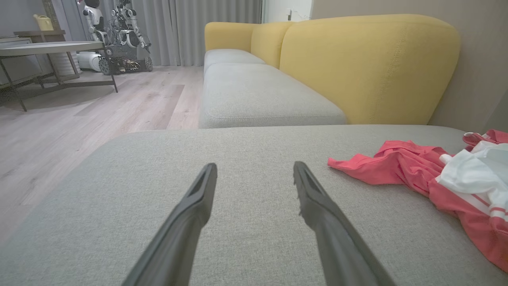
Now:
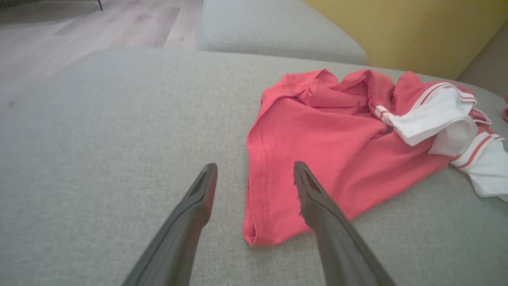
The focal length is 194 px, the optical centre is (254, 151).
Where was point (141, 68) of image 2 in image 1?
[157, 150]
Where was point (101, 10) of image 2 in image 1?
[116, 92]
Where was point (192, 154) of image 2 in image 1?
hidden
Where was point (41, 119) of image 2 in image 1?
[80, 200]
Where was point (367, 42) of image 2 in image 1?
[343, 102]
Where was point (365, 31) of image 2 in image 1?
[339, 93]
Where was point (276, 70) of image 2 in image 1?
[264, 140]
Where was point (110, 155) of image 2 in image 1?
[136, 226]
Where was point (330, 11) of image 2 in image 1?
[309, 79]
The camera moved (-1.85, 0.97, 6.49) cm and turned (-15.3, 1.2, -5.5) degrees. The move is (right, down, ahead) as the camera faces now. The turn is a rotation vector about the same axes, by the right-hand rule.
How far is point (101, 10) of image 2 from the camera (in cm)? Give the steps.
In image 1: (116, 92)
Lens distortion: too large to triangulate
Estimated depth ≈ 159.5 cm
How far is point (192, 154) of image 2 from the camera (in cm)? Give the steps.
In image 1: hidden, so can't triangulate
Estimated depth ≈ 19.4 cm
